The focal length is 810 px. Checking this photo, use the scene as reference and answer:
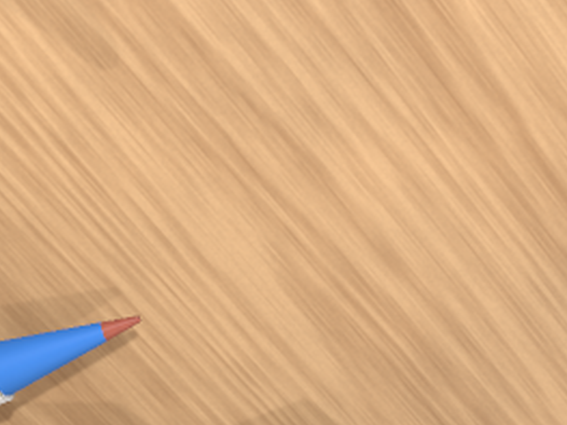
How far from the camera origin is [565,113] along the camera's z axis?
15.8cm

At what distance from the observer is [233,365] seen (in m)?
0.163

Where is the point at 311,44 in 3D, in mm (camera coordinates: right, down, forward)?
(5, -31, 150)

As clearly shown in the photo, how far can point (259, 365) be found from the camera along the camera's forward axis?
6.45 inches

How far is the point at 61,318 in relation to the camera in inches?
6.19

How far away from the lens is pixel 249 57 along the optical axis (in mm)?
149

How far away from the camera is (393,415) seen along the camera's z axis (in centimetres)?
16.9

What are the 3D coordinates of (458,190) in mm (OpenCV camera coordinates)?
(33, -4, 159)

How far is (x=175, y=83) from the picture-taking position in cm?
14.9

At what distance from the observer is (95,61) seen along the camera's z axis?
0.146 meters

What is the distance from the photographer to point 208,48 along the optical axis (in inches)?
5.83
